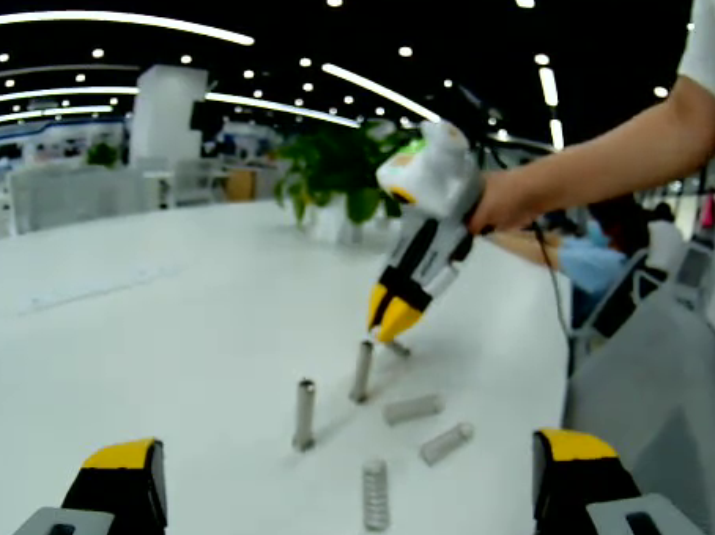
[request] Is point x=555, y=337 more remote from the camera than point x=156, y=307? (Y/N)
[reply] Y
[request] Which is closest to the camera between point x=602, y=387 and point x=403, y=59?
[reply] point x=602, y=387
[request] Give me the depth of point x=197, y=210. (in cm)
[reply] 104.9 cm
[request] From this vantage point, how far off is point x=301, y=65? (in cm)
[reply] 482.1 cm
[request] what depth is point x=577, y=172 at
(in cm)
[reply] 25.5 cm
